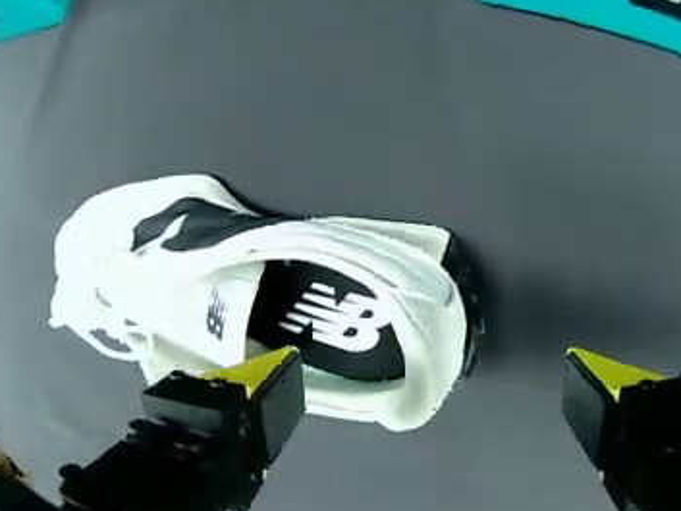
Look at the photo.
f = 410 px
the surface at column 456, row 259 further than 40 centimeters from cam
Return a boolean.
False
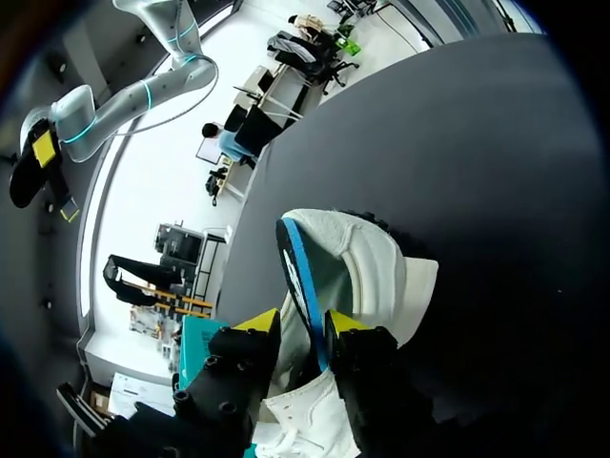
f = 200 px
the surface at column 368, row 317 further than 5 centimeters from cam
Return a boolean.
True
